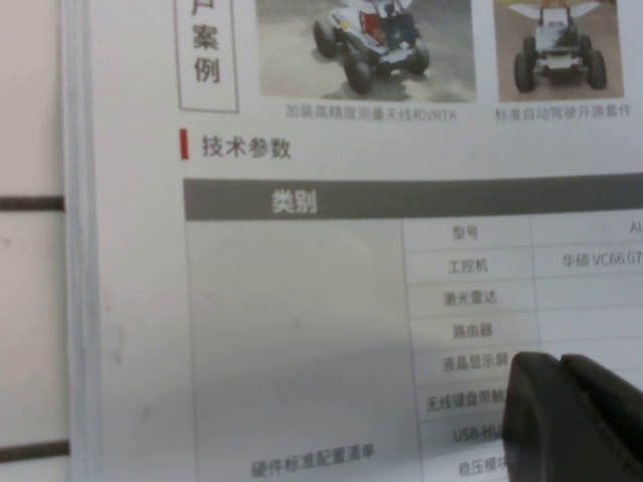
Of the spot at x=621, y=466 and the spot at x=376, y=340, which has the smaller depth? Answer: the spot at x=621, y=466
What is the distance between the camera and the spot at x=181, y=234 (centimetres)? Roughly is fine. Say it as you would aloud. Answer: twelve centimetres
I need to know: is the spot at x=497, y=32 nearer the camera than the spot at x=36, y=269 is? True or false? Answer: false
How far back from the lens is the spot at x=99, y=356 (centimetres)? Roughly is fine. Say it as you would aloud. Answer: twelve centimetres
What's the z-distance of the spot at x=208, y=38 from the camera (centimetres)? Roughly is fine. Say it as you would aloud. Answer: thirteen centimetres
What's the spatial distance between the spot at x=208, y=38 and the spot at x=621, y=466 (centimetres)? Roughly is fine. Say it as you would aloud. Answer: eleven centimetres
